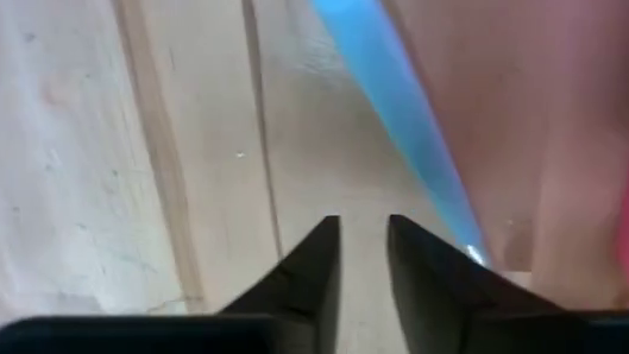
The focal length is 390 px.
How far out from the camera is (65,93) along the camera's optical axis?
14.0 cm

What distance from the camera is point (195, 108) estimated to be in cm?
13.0

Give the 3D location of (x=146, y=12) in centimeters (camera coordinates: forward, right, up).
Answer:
(12.2, -5.2, 5.1)

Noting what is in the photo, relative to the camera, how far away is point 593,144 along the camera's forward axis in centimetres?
10.5

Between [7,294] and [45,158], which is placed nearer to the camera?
[45,158]

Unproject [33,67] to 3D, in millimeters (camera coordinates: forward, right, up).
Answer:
(139, -98, 38)

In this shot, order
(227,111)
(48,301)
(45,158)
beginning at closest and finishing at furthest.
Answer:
(227,111)
(45,158)
(48,301)

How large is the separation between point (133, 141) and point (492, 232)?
0.127m

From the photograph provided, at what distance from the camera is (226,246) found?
14.9 centimetres

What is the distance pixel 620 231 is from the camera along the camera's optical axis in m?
0.112

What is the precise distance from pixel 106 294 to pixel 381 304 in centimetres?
11.9

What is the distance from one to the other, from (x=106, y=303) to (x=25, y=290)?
0.042m

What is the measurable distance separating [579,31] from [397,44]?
47mm

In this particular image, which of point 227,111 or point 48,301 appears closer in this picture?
point 227,111

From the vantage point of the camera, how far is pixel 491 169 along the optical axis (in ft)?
0.376

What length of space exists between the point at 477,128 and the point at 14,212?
0.184 metres

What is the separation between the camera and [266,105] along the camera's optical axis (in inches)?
4.89

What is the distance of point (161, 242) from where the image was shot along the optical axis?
15.5 centimetres

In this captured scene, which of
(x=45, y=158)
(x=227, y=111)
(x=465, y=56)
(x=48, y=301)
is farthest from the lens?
(x=48, y=301)

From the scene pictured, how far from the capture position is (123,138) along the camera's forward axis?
14.1cm

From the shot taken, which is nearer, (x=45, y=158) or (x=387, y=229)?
(x=387, y=229)

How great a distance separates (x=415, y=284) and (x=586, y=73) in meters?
0.074

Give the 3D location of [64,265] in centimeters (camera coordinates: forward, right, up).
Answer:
(17.3, -10.8, -3.8)
